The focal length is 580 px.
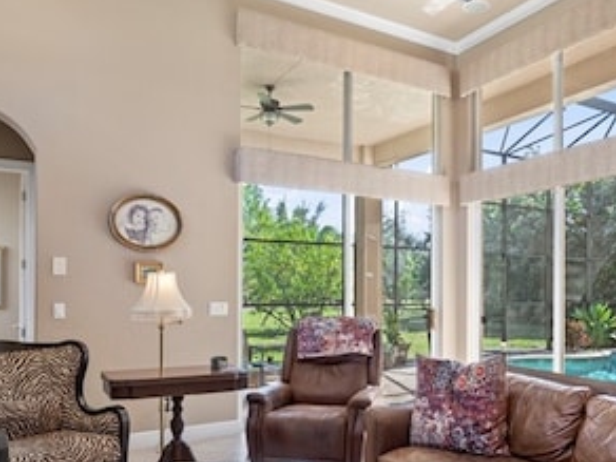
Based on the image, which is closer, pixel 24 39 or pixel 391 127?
pixel 24 39

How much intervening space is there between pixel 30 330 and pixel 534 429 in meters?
4.17

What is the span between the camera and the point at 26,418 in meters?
3.39

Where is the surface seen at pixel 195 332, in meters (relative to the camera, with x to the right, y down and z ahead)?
(-0.90, 0.86, 4.88)

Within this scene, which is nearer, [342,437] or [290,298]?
[342,437]

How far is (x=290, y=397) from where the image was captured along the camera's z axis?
13.3ft

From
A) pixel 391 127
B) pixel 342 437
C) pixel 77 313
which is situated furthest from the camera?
pixel 391 127

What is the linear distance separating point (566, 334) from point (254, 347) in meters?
2.91

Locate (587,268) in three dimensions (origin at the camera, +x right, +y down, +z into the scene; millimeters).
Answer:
(2472, 334, 4813)

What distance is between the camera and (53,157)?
4.63 m

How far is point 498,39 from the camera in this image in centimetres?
593

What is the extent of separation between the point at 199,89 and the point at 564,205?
131 inches

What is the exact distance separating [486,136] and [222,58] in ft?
9.07

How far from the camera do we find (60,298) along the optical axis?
4.52 meters

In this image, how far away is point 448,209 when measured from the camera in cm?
629

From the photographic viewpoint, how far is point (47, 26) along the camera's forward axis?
15.6ft

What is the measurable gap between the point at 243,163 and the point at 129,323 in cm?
161

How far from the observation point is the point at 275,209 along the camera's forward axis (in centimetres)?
568

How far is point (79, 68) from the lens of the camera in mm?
4795

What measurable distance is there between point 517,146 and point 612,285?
176 centimetres

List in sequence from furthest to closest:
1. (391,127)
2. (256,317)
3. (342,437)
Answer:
1. (391,127)
2. (256,317)
3. (342,437)

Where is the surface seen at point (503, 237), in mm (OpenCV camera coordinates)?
(2033, 76, 5810)

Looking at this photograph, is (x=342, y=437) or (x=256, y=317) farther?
(x=256, y=317)
